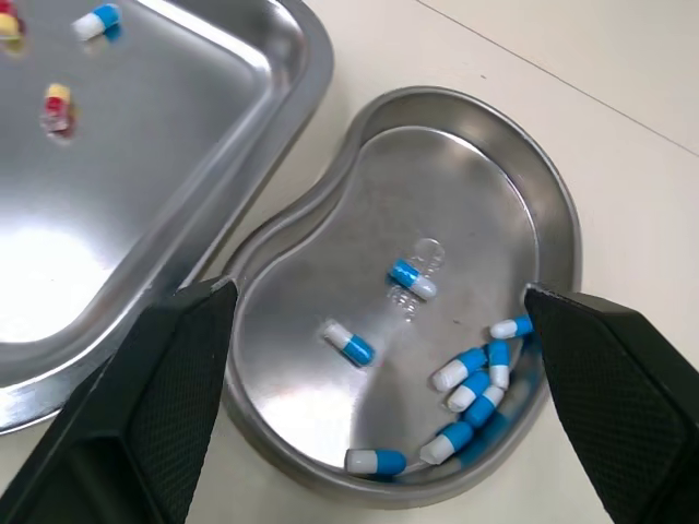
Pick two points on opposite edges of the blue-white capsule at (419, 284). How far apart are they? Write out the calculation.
Real span: about 2.1 cm
Edge pixels: (393, 266), (434, 295)
Apparent span = sqrt((434 - 393)^2 + (295 - 266)^2) = 50 px
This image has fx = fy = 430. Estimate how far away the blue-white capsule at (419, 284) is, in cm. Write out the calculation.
Distance from the camera = focal length * real span / apparent span = 430 * 2.1 / 50 = 18.1 cm
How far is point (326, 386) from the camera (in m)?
0.150
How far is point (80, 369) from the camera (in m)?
0.109
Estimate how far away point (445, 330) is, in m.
0.174
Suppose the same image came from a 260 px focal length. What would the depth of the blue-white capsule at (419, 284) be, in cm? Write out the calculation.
Distance from the camera = focal length * real span / apparent span = 260 * 2.1 / 50 = 10.9 cm
